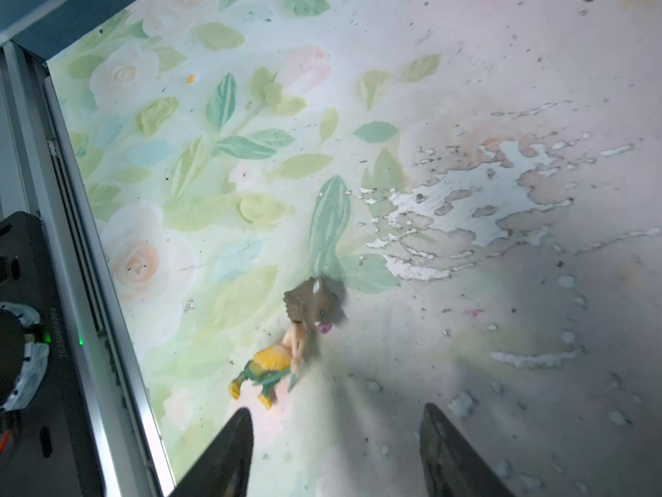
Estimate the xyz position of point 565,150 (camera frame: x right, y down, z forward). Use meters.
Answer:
(0.133, -0.051, 0.160)

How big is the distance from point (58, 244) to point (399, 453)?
0.257m

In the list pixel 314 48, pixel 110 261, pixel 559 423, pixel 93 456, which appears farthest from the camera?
pixel 314 48

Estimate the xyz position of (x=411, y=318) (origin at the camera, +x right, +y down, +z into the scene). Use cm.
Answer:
(4.3, 3.5, 14.7)

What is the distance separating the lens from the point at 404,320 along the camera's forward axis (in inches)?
5.79

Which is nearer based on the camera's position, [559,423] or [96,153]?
[559,423]

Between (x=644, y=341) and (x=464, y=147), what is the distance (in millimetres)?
124

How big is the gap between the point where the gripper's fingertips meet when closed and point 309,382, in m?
0.056

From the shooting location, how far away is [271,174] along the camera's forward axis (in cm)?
19.0

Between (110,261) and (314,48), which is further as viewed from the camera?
(314,48)

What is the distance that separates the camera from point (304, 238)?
17.1cm

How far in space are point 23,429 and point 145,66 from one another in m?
0.257

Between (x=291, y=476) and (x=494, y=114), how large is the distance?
8.70 inches

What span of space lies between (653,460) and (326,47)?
0.926 feet

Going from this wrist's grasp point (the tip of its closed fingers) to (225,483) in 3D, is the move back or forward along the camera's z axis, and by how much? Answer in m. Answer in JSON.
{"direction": "back", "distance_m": 0.024}

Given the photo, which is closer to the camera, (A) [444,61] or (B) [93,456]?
(B) [93,456]

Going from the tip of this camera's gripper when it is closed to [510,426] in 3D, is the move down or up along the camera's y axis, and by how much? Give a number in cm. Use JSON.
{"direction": "down", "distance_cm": 2.2}

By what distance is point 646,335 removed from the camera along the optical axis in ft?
0.416

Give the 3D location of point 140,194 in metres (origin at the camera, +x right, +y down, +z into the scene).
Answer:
(-0.137, -0.036, 0.205)

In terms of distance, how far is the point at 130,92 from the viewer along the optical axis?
0.782ft

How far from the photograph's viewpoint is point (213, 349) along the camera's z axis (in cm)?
16.0

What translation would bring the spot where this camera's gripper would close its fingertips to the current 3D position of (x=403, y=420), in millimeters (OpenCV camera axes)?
(36, 24, 41)

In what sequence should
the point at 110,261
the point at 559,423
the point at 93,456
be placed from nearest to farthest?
the point at 559,423, the point at 93,456, the point at 110,261

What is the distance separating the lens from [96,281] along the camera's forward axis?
0.194 m

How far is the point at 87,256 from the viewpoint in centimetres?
20.2

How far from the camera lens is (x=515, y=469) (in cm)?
12.0

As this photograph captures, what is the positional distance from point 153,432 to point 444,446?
0.540 feet
